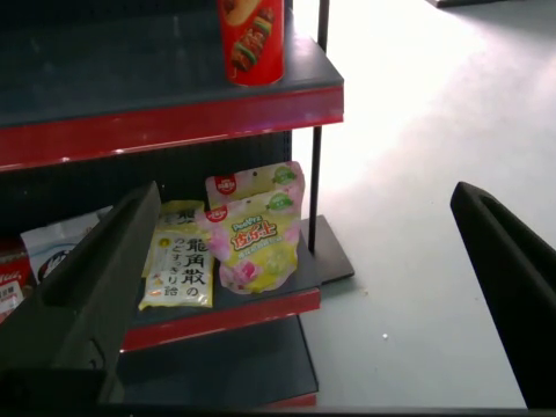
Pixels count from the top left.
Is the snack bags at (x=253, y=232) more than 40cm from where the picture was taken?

yes

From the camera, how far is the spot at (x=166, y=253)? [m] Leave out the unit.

0.752

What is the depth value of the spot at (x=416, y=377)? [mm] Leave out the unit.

1120

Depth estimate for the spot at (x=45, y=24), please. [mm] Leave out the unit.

575

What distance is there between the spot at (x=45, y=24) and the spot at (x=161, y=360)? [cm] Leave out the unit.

82.3

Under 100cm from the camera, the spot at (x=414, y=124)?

no

